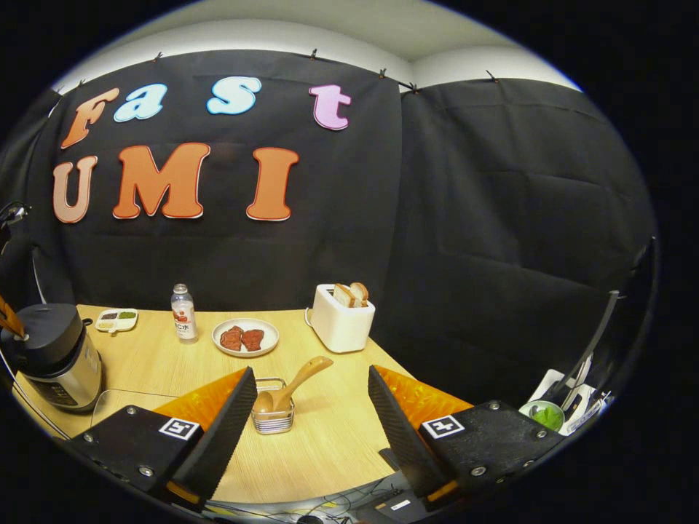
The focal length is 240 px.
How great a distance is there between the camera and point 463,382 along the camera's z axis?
0.680 m

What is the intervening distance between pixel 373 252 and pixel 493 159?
68.1cm

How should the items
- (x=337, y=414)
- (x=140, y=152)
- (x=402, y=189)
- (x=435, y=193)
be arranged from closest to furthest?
1. (x=337, y=414)
2. (x=140, y=152)
3. (x=435, y=193)
4. (x=402, y=189)

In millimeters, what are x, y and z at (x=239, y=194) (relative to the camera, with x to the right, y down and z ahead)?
(-363, -264, 702)

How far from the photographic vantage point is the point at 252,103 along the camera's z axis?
62.0cm

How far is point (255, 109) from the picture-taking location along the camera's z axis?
63.2 centimetres

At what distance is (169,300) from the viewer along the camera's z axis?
2.187 ft

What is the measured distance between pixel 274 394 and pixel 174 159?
830mm

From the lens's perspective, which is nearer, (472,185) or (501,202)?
(501,202)

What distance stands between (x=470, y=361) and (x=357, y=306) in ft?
1.632

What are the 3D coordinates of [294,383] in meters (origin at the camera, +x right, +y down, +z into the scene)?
(-0.077, 0.214, 0.309)

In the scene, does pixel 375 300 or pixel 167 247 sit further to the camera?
pixel 375 300

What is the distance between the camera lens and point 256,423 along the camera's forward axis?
26.7cm

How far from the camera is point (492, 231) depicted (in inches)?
27.02

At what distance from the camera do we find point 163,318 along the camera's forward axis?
0.584 meters

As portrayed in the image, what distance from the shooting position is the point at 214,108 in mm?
556

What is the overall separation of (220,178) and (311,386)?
2.487 ft
